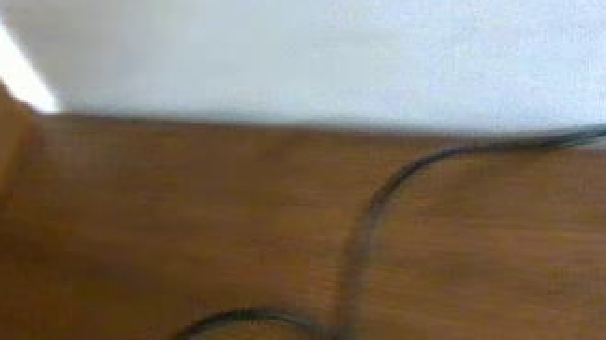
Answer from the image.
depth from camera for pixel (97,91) Roughly 263 mm.
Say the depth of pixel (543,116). Roughly 233 mm.
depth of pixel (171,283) Roughly 230 mm.
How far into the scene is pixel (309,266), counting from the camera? Roughly 227 mm.
